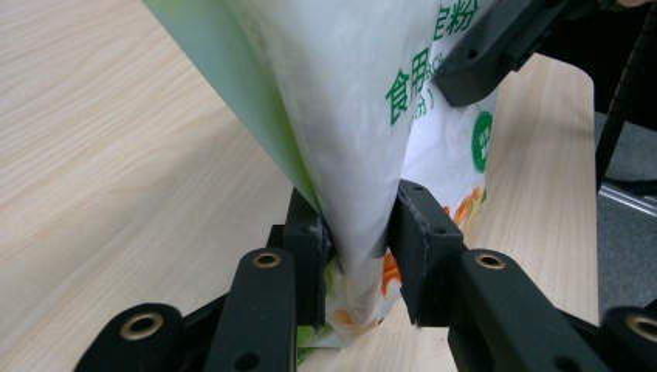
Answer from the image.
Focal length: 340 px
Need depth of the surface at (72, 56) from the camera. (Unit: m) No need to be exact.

Roughly 0.25 m from the viewpoint.

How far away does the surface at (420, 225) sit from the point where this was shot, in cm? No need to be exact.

8 cm.

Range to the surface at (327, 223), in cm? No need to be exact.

8 cm from the camera.

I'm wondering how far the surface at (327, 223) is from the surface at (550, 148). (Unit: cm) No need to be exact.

I get 23 cm.

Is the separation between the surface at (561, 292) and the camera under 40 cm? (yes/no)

yes

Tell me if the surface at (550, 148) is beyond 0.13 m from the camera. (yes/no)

yes

